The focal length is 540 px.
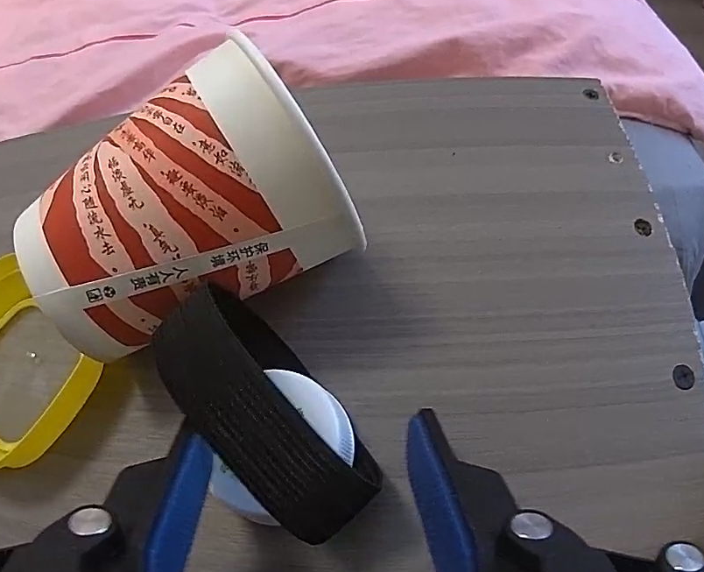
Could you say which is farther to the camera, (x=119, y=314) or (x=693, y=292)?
(x=693, y=292)

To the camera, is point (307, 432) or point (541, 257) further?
point (541, 257)

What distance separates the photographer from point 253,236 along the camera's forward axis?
0.400ft

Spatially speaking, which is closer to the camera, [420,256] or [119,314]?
[119,314]

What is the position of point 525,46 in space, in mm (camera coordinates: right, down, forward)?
(134, -180, 364)

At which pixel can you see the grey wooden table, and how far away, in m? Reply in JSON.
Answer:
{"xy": [486, 243], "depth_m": 0.167}

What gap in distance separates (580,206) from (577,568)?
133mm

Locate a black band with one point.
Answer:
[267, 410]

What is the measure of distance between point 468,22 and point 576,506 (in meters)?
0.364

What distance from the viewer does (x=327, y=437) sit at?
12.2 centimetres

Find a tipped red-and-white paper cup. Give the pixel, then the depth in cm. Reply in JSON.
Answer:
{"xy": [188, 200], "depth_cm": 11.6}

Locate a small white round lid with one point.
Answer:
(324, 414)

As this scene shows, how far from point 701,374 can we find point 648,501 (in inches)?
1.68

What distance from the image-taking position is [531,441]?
0.132m

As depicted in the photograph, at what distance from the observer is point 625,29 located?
38.2 centimetres

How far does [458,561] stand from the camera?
74 mm

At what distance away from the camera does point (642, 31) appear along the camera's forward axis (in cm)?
38.9

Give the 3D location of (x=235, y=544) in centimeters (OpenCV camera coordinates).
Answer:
(-2.9, 6.7, 12.6)

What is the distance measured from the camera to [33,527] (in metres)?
0.130

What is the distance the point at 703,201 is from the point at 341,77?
29.8 cm

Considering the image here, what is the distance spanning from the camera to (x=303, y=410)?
0.127 m
